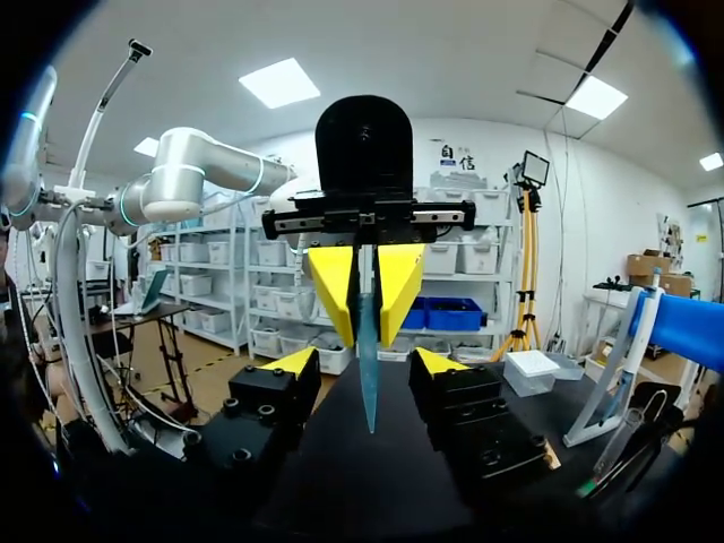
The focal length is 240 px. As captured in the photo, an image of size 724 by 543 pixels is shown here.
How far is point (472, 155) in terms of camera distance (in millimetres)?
2120

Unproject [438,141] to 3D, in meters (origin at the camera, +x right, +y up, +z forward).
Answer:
(0.752, 1.282, 2.198)

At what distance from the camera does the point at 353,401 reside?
454 mm

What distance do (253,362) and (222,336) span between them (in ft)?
2.022

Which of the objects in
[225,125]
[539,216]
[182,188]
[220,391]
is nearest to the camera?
[182,188]

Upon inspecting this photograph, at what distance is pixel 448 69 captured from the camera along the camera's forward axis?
1.400 m

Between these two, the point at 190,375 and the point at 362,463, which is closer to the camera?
the point at 362,463

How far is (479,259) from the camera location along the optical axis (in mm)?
1597

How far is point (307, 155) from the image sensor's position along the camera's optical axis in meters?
2.545

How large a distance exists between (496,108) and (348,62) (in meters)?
1.519

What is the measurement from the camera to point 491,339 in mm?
2019

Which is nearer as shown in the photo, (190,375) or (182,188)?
(182,188)

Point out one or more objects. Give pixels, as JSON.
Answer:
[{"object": "test tube", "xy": [368, 362]}]

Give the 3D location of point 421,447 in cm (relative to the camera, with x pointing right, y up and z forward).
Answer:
(9.0, -30.2, 29.9)

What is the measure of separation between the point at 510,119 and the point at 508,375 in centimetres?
266.7

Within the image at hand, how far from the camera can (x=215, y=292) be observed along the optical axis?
2.754 meters

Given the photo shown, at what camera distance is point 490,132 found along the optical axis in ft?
6.767

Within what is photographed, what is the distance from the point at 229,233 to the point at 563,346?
427.3 centimetres
